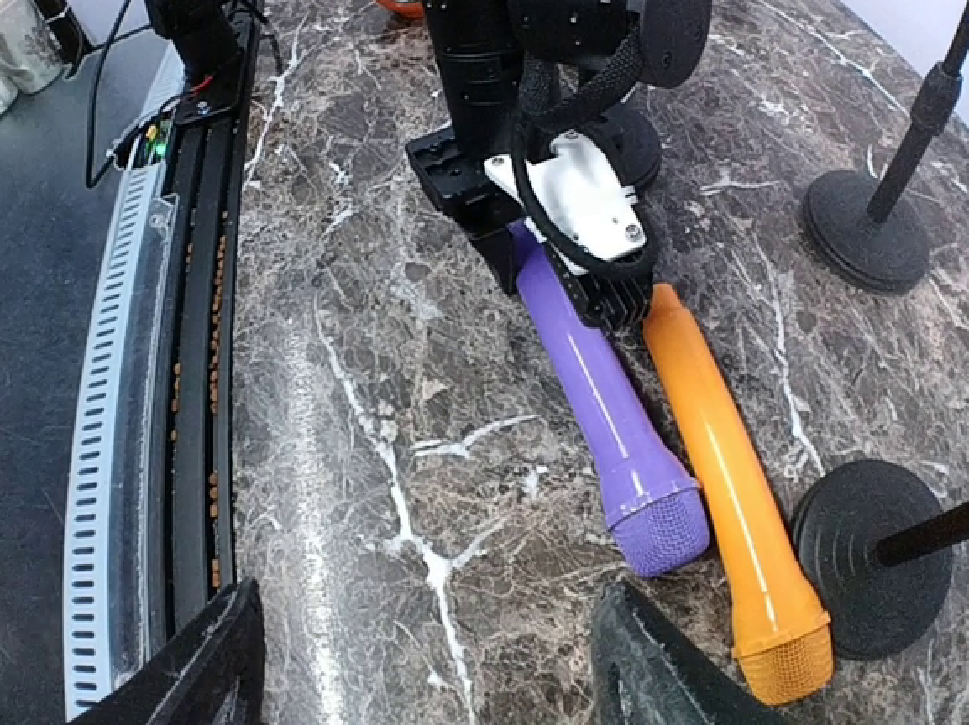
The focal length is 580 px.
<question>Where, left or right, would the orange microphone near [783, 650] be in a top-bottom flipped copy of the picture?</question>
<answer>Right.</answer>
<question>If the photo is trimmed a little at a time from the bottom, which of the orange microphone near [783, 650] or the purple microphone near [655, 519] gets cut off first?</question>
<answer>The orange microphone.</answer>
